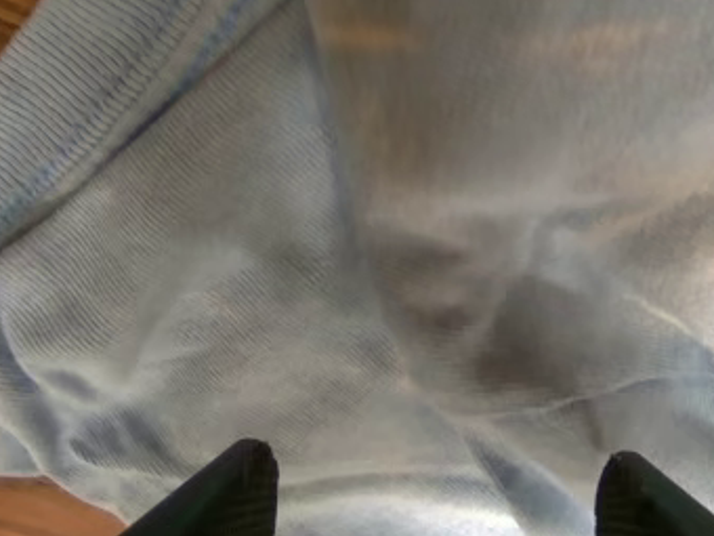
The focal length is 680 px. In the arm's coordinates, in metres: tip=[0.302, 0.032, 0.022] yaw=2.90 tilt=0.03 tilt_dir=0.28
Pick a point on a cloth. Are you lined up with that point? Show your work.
Cloth: at (473, 171)
Spot straight below the gripper: (441, 338)
Gap right in the picture ≈ 0.005 m
Gap up in the picture ≈ 0.033 m
Picture right, in the arm's axes = (cos(yaw), sin(yaw)) = (cos(2.90), sin(2.90)) = (-0.971, 0.239)
Picture up, in the arm's axes = (-sin(yaw), cos(yaw)) = (-0.239, -0.971)
Move = gap right * picture right + gap up * picture up = 0.005 * (-0.971, 0.239) + 0.033 * (-0.239, -0.971) = (-0.013, -0.031) m
Goal = tip + move = (0.302, 0.032) + (-0.013, -0.031) = (0.289, 0.001) m
Length of the move = sqrt((-0.013)^2 + (-0.031)^2) = 0.034 m
Lined up (within 0.02 m)? 0.034 >= 0.02, so no
